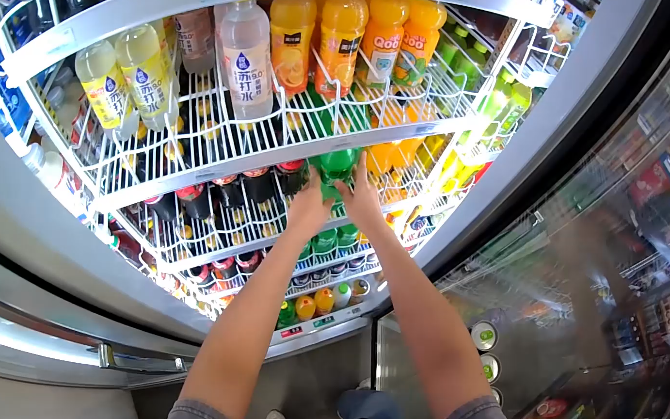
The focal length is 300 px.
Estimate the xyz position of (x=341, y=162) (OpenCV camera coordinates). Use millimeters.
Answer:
(11, -84, 538)

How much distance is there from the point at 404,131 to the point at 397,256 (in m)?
0.192

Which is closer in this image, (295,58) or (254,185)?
(295,58)

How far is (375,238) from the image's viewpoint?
18.26 inches

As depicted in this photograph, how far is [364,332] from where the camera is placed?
1394mm

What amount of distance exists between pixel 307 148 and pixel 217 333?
0.273 m

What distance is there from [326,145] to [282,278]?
19.7cm

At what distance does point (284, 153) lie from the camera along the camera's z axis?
16.11 inches

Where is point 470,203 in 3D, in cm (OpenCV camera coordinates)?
(27.6, -1.4, 56.9)

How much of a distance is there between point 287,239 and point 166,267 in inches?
15.04

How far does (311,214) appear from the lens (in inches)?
19.14

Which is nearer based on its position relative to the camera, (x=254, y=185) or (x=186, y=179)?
(x=186, y=179)

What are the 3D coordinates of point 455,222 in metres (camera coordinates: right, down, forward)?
(0.262, 0.027, 0.615)

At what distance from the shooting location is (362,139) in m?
0.429

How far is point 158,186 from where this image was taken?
1.164 ft

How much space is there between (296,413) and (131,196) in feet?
4.834

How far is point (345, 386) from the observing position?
4.409 ft

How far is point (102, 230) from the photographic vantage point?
399 mm

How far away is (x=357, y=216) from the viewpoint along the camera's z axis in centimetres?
50.3

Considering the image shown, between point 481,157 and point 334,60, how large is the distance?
0.438m
